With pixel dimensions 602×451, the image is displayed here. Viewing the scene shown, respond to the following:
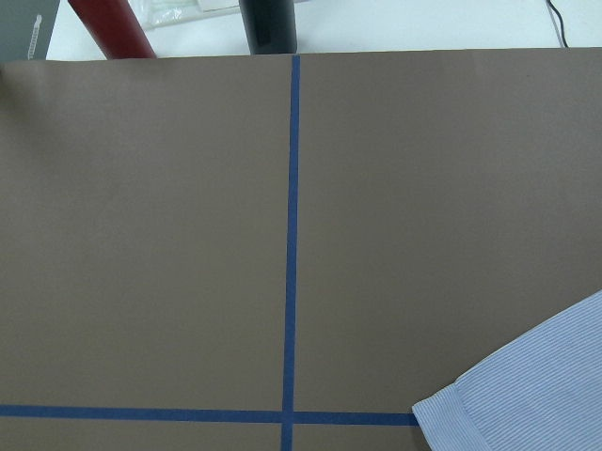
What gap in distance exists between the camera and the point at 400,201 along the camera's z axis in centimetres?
45.3

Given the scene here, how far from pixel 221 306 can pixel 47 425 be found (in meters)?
0.19

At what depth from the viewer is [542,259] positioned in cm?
42.6

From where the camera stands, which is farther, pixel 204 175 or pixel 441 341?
pixel 204 175

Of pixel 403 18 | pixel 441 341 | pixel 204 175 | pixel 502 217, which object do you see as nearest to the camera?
pixel 441 341

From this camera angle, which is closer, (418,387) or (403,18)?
(418,387)

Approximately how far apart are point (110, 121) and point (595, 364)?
55.2cm

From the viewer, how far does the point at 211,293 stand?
0.43 metres

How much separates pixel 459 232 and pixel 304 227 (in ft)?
0.51

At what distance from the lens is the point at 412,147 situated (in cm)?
47.3

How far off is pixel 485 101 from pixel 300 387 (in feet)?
1.19

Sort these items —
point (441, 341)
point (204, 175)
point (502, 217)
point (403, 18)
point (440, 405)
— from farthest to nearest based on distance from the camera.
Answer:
1. point (403, 18)
2. point (204, 175)
3. point (502, 217)
4. point (441, 341)
5. point (440, 405)

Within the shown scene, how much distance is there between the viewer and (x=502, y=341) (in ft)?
1.32

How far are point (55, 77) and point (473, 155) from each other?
0.50 m

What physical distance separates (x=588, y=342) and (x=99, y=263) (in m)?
0.47

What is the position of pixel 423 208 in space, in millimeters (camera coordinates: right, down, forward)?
(125, -20, 449)

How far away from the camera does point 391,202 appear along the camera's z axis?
45.3 centimetres

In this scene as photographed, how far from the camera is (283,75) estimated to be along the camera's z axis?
20.12 inches

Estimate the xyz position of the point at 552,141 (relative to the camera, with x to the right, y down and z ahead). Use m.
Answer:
(0.268, -0.093, 0.466)

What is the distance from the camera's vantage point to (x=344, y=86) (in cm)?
50.2

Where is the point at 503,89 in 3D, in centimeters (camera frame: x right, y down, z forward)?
(22.7, -15.5, 49.0)

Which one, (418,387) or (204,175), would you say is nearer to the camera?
(418,387)

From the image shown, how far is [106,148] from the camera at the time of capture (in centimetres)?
49.1
